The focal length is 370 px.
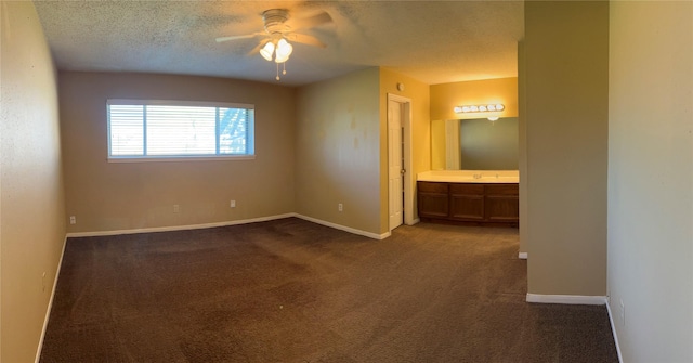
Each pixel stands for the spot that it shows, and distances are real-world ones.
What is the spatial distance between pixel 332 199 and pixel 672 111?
516 centimetres

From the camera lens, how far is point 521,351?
233 centimetres

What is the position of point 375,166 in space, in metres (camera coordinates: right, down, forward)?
(0.42, -0.22, 5.43)

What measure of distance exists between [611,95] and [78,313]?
14.3 feet

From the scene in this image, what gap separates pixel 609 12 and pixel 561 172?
1.21 metres

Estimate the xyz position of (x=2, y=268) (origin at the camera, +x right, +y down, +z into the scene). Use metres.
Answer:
(-1.57, 0.39, 1.70)

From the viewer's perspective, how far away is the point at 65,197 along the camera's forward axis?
5391 millimetres

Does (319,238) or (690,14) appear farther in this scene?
(319,238)

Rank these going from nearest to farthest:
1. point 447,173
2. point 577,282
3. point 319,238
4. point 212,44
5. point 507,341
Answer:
1. point 507,341
2. point 577,282
3. point 212,44
4. point 319,238
5. point 447,173

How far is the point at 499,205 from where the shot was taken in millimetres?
5902

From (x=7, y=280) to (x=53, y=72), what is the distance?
3844mm

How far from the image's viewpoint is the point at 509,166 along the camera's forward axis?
643cm

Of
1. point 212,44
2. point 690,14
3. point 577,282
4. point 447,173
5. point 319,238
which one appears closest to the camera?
point 690,14

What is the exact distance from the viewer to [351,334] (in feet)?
8.54

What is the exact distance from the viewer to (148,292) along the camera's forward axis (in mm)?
3412

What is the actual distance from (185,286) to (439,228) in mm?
3919

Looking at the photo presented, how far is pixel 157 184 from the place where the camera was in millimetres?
5957

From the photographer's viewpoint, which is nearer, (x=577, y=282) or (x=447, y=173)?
(x=577, y=282)

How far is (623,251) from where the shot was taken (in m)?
2.21

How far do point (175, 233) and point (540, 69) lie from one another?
17.6 ft

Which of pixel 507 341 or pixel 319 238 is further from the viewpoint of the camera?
pixel 319 238

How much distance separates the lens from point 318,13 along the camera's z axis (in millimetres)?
3174

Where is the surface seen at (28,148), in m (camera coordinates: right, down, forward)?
(-2.19, -0.22, 2.56)
